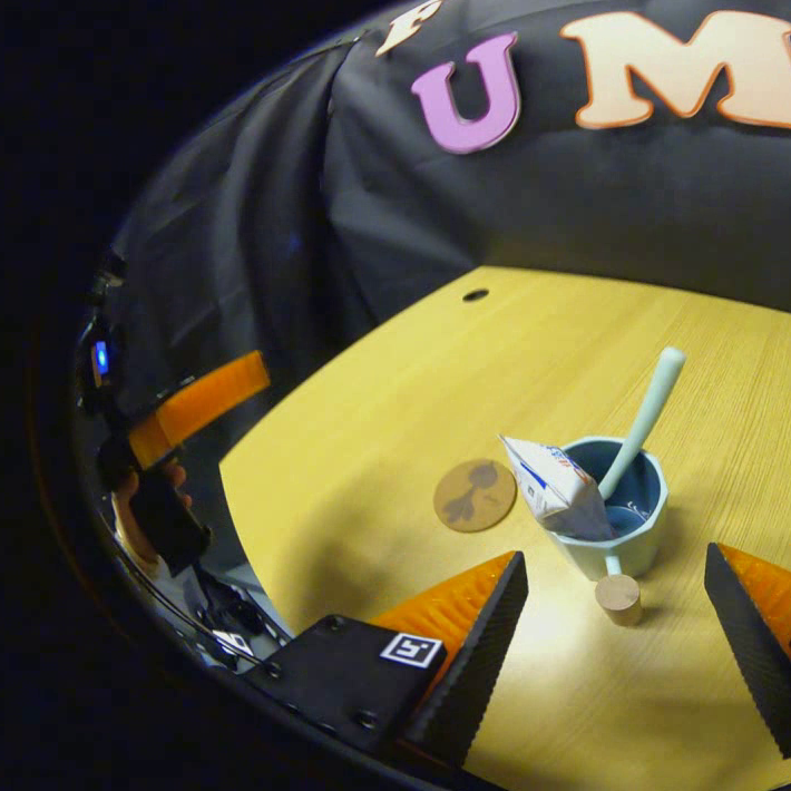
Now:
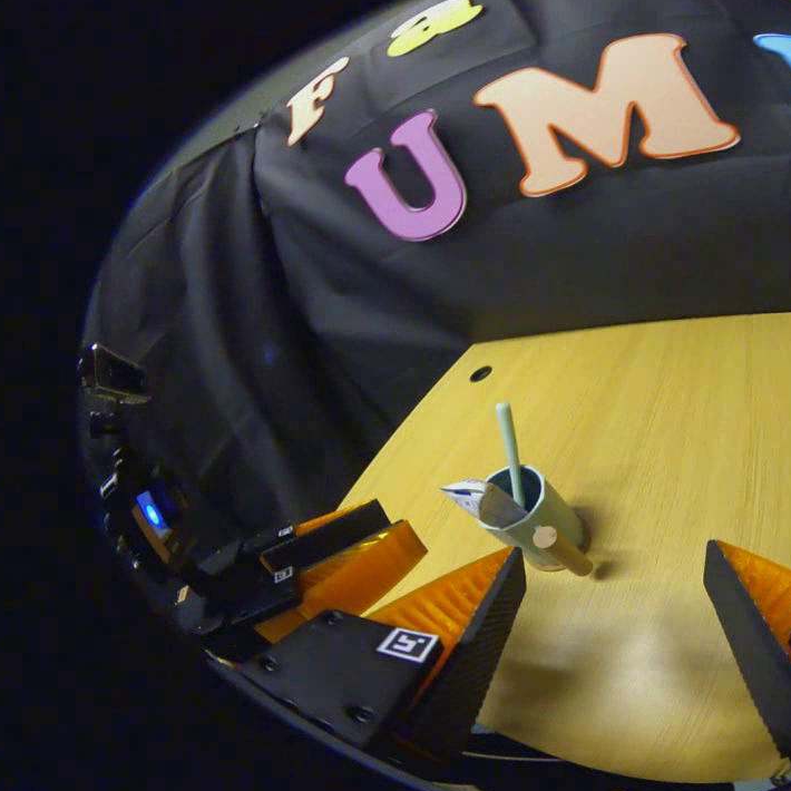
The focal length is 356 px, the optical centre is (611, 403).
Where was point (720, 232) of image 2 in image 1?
[779, 211]
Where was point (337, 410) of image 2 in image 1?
[324, 309]
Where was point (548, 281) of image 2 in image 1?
[576, 219]
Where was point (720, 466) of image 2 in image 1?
[690, 461]
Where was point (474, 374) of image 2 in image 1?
[468, 295]
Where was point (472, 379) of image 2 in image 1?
[465, 299]
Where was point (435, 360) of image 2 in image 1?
[437, 273]
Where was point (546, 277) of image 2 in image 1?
[575, 215]
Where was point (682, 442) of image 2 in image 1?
[655, 422]
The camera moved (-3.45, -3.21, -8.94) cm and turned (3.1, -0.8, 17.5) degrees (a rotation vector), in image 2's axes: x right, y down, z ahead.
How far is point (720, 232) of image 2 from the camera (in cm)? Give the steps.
In image 1: (779, 211)
Lens distortion: too large to triangulate
Depth ≈ 52.2 cm
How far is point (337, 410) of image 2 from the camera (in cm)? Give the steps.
In image 1: (324, 309)
Lens distortion: too large to triangulate
Depth ≈ 91.2 cm
